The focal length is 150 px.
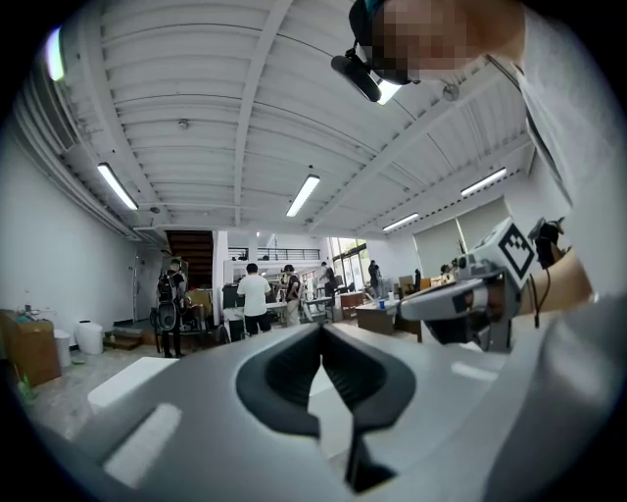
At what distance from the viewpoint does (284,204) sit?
3.06 meters

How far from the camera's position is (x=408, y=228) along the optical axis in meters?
4.50

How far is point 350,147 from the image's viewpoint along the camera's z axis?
5.953 ft

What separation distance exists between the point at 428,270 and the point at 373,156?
411.6cm

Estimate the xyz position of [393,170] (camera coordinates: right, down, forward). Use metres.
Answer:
(1.332, -1.422, 2.289)

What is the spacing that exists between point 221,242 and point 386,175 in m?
4.34

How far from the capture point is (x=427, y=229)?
13.594ft

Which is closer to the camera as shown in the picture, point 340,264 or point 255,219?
point 255,219

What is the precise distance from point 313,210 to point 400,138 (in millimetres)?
2326

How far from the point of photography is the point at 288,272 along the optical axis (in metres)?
2.98

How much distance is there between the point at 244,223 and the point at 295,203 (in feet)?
5.34

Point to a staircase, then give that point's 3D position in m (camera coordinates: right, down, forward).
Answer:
[191,244], at (-3.396, -0.145, 3.272)

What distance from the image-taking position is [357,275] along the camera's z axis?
197.08 inches

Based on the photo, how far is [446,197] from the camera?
311.2 cm

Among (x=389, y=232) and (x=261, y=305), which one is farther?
(x=389, y=232)

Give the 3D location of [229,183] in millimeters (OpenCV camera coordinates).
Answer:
(-1488, -1115, 2160)

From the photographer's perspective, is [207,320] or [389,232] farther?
[389,232]

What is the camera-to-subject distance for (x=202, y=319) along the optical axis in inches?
91.00
